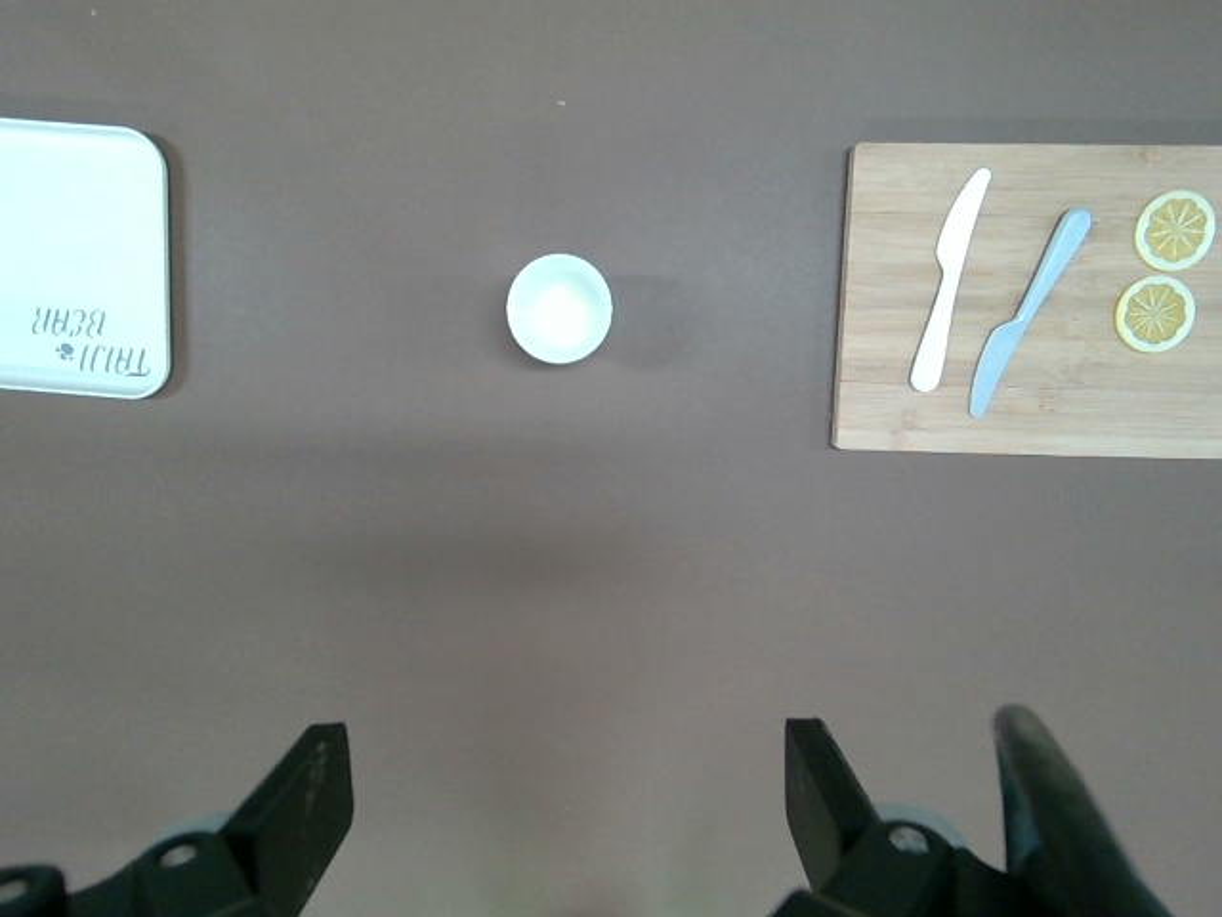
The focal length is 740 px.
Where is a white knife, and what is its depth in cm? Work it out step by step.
Location: (961, 220)
Edge pixels: (919, 391), (972, 176)
Apparent size = sqrt((972 - 919)**2 + (391 - 176)**2) = 221 px
Actual size ~ 16.8 cm
Distance = focal length * actual size / apparent size = 740 * 16.8 / 221 = 56.3 cm
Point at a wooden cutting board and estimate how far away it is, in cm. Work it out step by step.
Location: (1079, 392)
Edge pixels: (1027, 452), (1032, 146)
Apparent size = sqrt((1032 - 1027)**2 + (452 - 146)**2) = 306 px
Actual size ~ 23.7 cm
Distance = focal length * actual size / apparent size = 740 * 23.7 / 306 = 57.3 cm
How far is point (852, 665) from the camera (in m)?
0.645
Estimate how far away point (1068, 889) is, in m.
0.091
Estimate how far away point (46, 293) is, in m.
0.623
